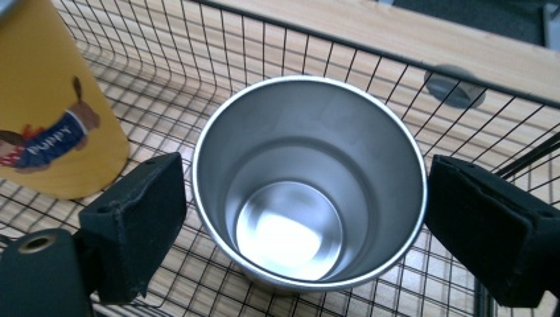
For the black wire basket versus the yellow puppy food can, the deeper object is the black wire basket.
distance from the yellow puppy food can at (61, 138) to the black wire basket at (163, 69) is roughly 12.0cm
